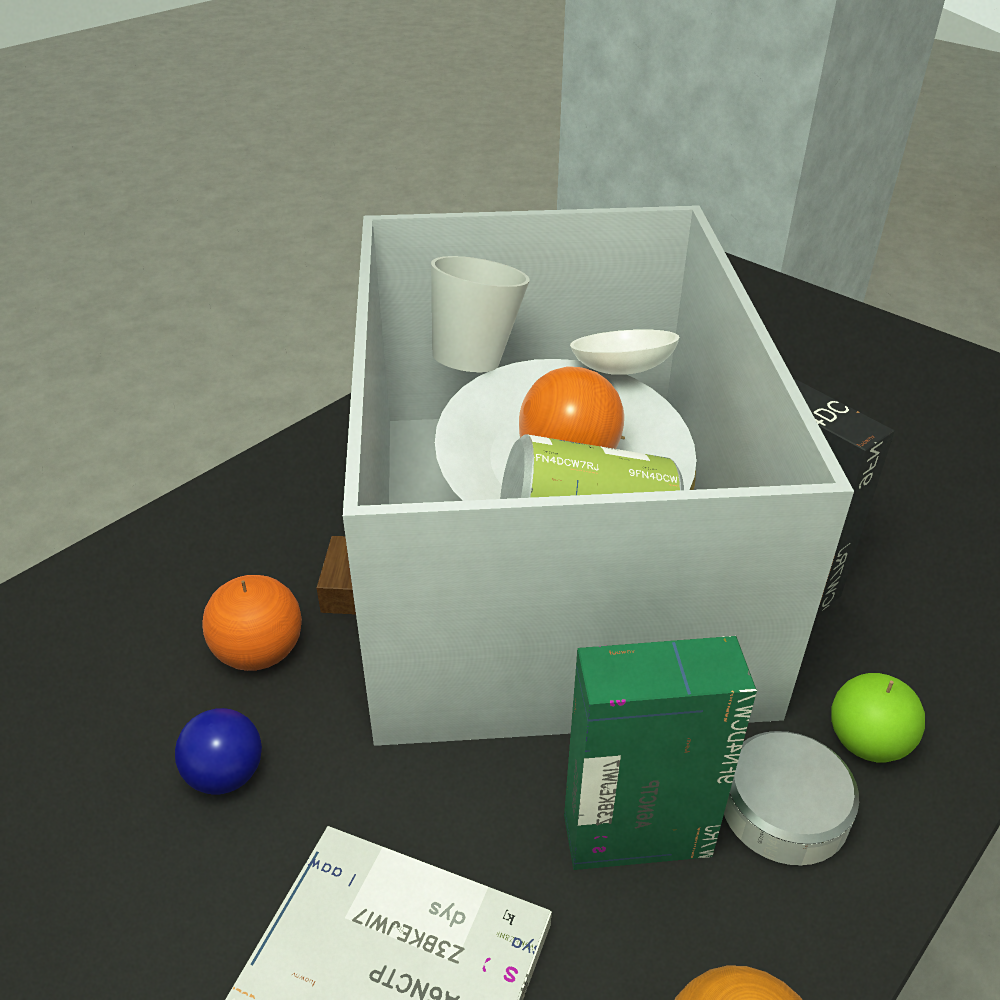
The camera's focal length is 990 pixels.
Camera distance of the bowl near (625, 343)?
Estimated at 85.2 centimeters.
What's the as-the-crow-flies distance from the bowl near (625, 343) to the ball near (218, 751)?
I'd say 46.7 centimeters.
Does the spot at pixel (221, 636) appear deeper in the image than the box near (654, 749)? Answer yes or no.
yes
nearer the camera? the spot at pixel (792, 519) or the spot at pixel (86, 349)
The spot at pixel (792, 519) is nearer the lens.
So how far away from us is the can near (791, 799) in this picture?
Roughly 63.6 centimeters from the viewpoint.
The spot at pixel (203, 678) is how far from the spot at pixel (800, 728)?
About 44.8 centimeters apart.
